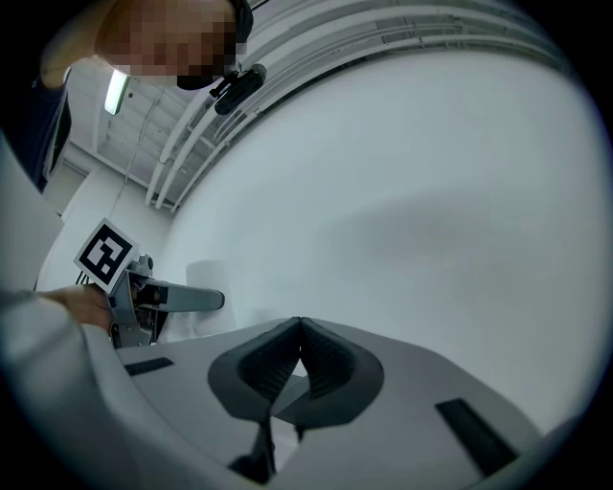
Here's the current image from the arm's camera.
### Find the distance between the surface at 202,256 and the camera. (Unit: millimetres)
Approximately 459mm

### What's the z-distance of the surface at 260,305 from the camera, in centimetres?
Approximately 23.9cm

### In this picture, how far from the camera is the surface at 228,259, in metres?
Approximately 0.349m

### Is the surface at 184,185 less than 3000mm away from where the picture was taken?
Yes

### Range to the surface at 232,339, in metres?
Approximately 0.063m

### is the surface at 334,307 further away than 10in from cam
No

